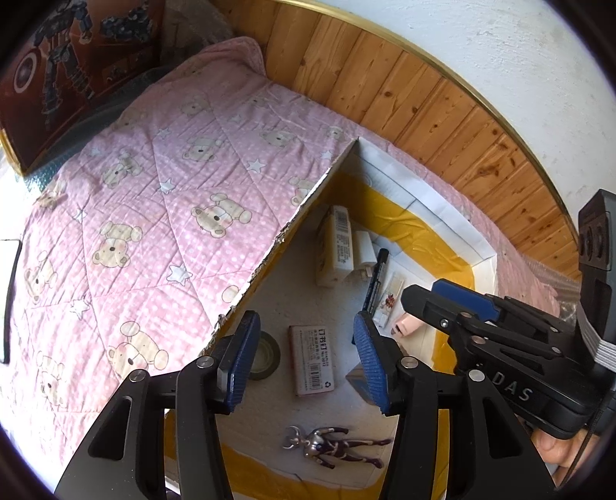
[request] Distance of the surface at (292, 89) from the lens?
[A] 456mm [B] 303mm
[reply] A
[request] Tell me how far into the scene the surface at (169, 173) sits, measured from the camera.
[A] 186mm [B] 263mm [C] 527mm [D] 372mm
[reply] B
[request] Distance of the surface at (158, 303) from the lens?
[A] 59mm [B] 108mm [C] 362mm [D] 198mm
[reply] D
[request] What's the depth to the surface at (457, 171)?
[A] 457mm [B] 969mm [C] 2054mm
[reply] A
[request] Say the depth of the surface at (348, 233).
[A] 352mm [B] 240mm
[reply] B
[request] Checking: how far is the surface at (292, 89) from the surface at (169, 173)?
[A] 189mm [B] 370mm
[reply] B
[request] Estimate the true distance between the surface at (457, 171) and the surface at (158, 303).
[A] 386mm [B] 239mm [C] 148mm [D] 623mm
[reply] D
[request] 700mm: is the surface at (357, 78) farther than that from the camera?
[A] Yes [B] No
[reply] B
